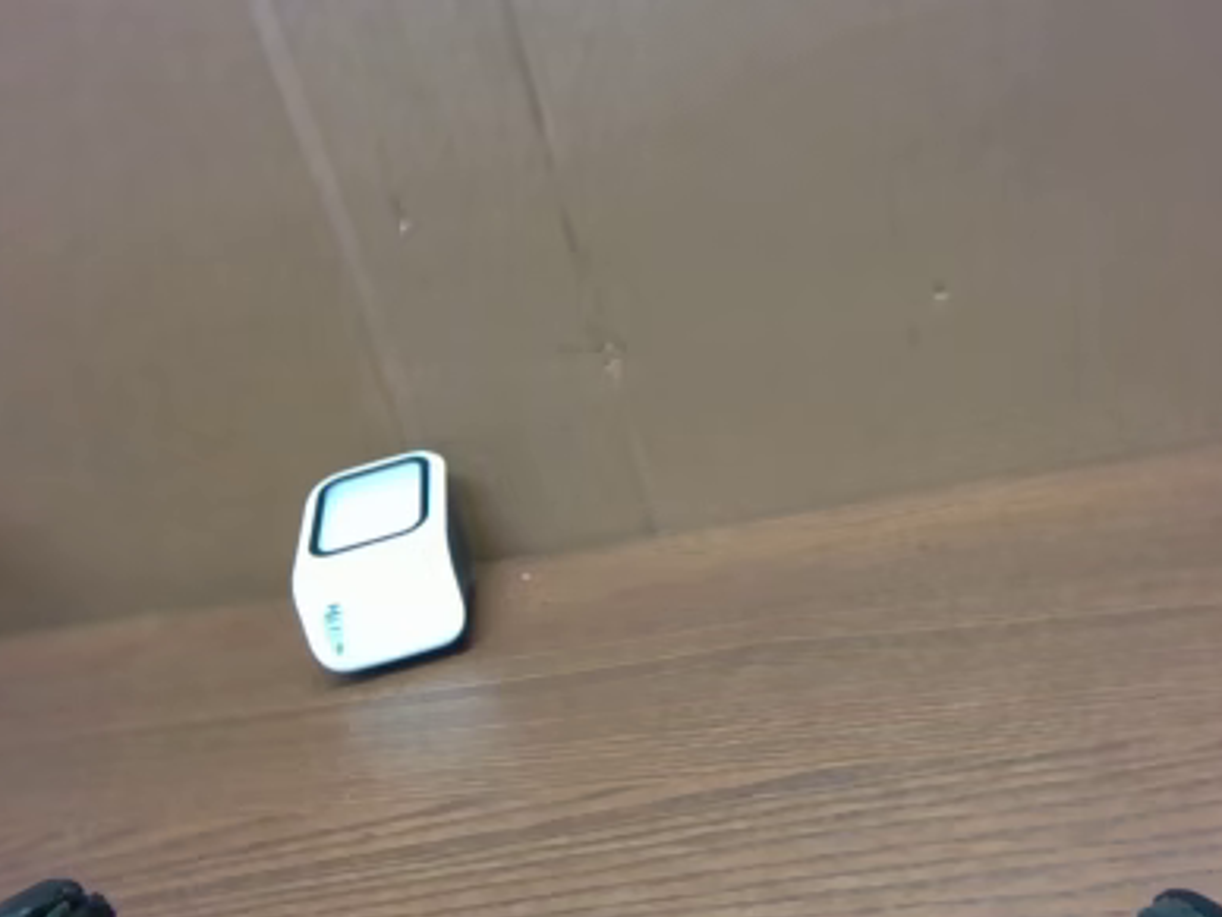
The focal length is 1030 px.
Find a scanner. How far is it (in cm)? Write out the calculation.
Pixel: (376, 568)
Endpoints: (289, 585), (458, 545)
Size in pixels = √((458 − 289)² + (585 − 545)²) = 174 px
Real size ≈ 9.4 cm
Depth = focal length × real size ÷ size in pixels = 1030 × 9.4 ÷ 174 = 55.6 cm
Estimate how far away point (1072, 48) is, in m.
0.495
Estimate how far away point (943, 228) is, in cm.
54.5
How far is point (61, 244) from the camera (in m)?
0.657
